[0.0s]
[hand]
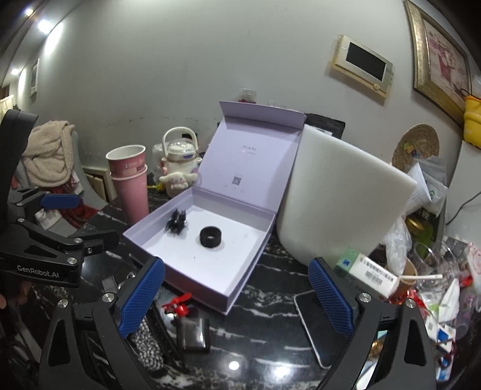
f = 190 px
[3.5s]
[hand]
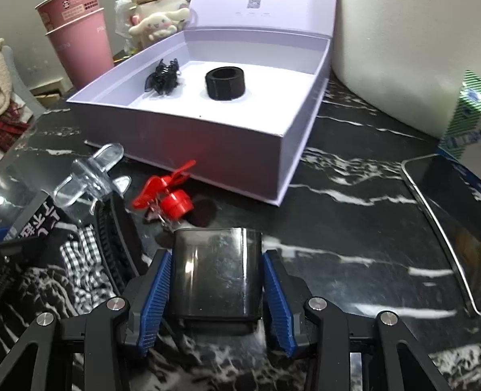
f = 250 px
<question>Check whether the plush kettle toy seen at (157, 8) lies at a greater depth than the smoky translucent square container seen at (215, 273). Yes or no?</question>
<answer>Yes.</answer>
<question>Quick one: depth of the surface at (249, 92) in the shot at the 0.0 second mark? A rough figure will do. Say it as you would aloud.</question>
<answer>Five hundred nine millimetres.</answer>
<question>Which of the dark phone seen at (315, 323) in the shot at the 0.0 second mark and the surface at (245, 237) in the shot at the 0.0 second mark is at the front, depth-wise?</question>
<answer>The dark phone seen at (315, 323) in the shot at the 0.0 second mark.</answer>
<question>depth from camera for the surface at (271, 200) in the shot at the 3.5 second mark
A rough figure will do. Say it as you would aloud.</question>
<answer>One hundred seventy millimetres.</answer>
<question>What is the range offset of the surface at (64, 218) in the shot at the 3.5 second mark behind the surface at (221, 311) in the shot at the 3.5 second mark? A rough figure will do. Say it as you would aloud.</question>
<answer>Seventy-seven millimetres.</answer>
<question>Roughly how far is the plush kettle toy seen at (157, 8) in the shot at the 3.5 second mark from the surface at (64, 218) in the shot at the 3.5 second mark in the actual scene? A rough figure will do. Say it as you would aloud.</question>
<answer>Three hundred twenty-seven millimetres.</answer>
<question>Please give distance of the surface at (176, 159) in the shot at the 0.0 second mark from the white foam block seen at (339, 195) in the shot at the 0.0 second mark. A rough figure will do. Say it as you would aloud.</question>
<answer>Three hundred seventy millimetres.</answer>
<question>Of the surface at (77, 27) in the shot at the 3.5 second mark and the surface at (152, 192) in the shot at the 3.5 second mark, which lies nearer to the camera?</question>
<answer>The surface at (152, 192) in the shot at the 3.5 second mark.</answer>
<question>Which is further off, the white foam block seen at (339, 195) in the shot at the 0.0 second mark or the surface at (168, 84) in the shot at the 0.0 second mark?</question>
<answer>The surface at (168, 84) in the shot at the 0.0 second mark.</answer>
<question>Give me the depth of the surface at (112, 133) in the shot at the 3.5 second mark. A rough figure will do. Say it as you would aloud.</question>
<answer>One hundred ninety-eight millimetres.</answer>
